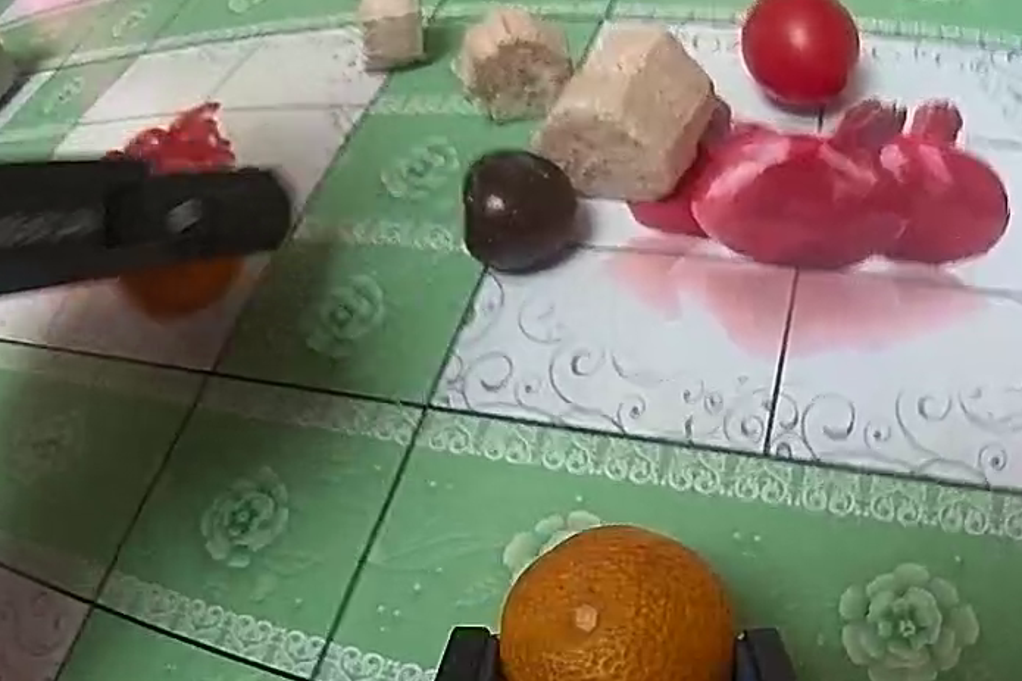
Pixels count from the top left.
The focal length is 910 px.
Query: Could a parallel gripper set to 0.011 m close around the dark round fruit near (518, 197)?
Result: No.
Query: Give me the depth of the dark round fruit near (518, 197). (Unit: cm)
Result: 18.1 cm.
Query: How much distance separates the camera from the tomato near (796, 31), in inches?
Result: 7.6 in.
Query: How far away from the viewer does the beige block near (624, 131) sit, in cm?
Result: 18.1 cm.
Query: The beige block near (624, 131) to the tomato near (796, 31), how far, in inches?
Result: 2.1 in.
